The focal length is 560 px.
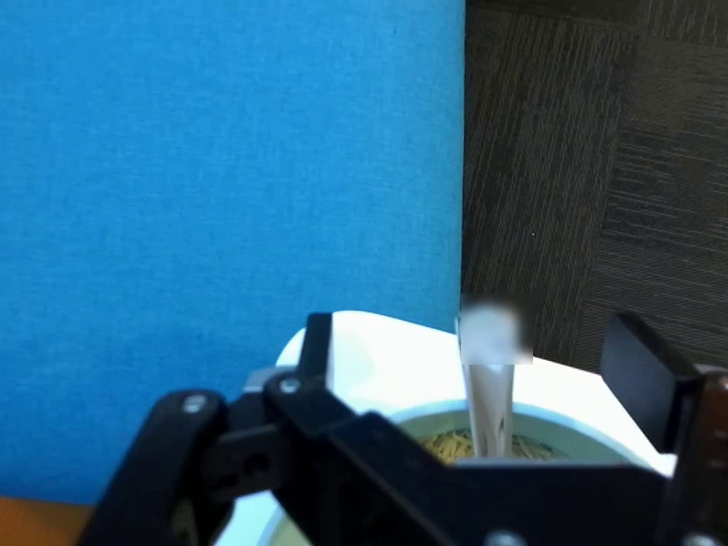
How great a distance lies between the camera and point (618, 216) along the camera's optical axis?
0.888 meters

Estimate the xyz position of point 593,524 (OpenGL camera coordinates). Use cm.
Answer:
(3.4, -3.7, -8.3)

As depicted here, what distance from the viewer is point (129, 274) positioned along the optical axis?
45.1cm

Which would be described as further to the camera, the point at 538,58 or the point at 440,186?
the point at 538,58

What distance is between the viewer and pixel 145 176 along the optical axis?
457 mm

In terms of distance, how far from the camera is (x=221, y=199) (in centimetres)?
45.4

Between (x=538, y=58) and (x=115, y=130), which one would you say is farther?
(x=538, y=58)

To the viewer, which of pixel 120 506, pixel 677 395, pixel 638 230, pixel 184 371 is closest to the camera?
pixel 120 506

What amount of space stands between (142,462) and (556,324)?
0.859 meters

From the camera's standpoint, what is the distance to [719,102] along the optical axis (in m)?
0.891

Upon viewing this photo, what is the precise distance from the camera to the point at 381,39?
0.464 m

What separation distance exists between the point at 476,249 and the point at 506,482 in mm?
836

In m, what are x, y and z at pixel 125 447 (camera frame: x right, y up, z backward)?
(-0.191, -0.139, -0.445)

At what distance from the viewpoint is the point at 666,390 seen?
0.129 m

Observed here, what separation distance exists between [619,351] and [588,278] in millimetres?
785

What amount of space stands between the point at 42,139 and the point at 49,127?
0.011 metres

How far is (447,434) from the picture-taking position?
20.7 cm
